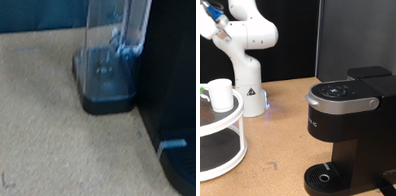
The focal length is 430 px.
Q1. which is deeper the surface at <169, 76> or the surface at <6, 130>
Use a full sentence.
A1. Between the surface at <169, 76> and the surface at <6, 130>, the more distant from the lens is the surface at <6, 130>.

Q2. The surface at <152, 161> closer than 30 cm to the lens? Write 1 for yes and 0 for no.
A2. 0

Q3. Depth reading at the surface at <64, 163>? Use a full sentence.
A3. From where the picture was taken, the surface at <64, 163> is about 54.9 cm away.

Q4. At what distance from the camera does the surface at <171, 144> appear? Use a full sentence.
A4. The surface at <171, 144> sits 54.9 cm from the camera.

